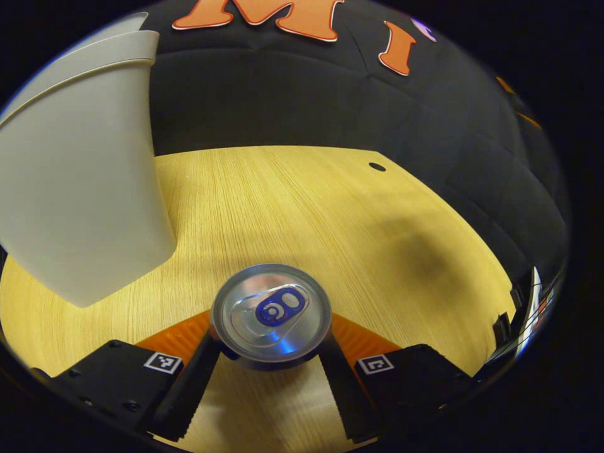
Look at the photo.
range the wooden bench at (304, 207) to the spot at (116, 314): 32 cm
